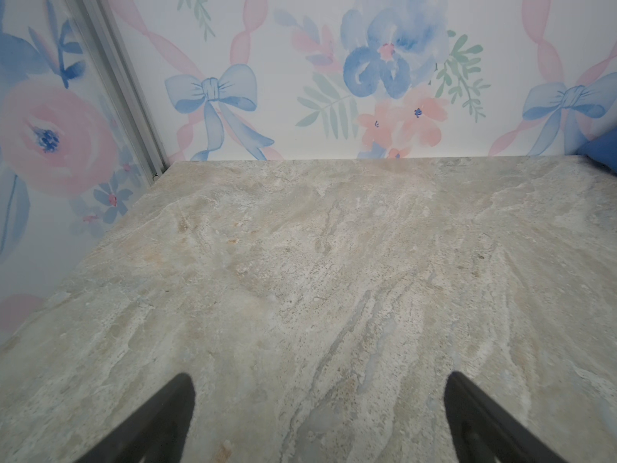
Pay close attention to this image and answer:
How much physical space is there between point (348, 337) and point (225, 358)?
0.301 ft

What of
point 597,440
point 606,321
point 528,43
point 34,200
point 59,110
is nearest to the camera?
point 597,440

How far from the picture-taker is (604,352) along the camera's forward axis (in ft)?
0.571

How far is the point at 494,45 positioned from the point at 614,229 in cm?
27.3

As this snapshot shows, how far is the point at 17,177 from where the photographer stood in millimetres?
278

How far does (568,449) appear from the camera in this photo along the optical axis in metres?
0.138

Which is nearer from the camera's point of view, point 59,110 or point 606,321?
point 606,321

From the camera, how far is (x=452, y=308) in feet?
0.687

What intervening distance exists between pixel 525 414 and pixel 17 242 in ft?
1.495

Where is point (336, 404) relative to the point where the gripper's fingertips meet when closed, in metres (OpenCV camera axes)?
(0.015, 0.052, 0.071)

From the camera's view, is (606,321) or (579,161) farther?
(579,161)

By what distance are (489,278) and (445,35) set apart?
32.7 centimetres

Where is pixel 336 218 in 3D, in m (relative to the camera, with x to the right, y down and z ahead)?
(0.035, -0.014, 0.309)

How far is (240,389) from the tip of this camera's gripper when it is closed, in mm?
106

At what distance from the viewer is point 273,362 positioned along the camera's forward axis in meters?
0.186

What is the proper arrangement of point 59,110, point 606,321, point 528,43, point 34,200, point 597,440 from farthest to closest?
point 528,43
point 59,110
point 34,200
point 606,321
point 597,440

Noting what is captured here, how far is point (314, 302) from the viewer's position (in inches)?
8.73

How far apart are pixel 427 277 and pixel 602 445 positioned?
135mm

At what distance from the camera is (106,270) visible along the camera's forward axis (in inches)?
10.37

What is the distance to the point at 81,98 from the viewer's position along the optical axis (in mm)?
349

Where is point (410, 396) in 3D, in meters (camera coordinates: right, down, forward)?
(0.067, 0.101, 0.164)

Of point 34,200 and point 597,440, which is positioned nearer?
point 597,440

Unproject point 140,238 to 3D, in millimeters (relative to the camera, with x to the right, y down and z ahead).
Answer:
(-185, 7, 298)

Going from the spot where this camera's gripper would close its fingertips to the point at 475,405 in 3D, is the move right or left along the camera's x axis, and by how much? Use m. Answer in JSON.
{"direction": "right", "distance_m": 0.045}

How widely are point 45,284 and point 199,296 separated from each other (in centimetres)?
20.6

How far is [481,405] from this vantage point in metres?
0.072

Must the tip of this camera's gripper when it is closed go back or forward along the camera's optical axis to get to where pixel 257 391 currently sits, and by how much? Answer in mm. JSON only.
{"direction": "forward", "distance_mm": 80}
